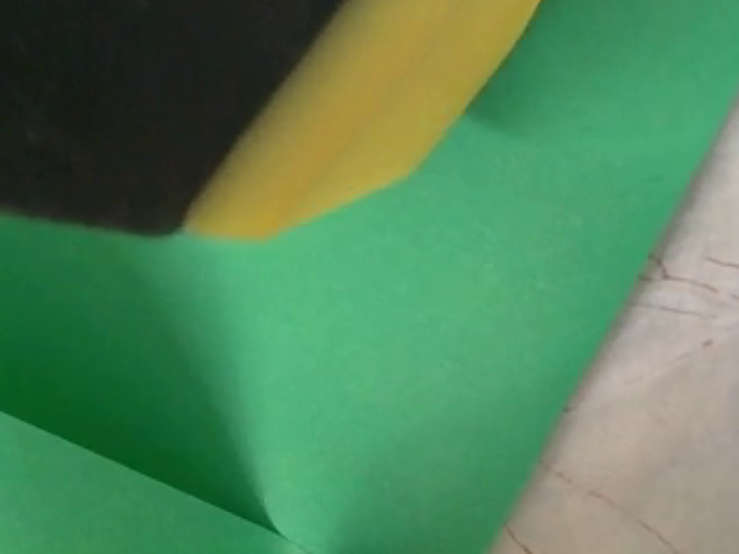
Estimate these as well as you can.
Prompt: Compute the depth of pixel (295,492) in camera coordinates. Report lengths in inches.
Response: Looks like 3.7 in.

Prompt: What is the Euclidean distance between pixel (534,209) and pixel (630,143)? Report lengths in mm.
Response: Somewhere around 10 mm.

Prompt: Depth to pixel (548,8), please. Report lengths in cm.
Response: 8.3 cm or so.

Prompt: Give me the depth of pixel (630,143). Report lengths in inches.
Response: 3.2 in, roughly.

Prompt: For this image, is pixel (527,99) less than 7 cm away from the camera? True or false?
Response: false

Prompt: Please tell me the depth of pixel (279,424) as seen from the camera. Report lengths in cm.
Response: Somewhere near 9.4 cm.

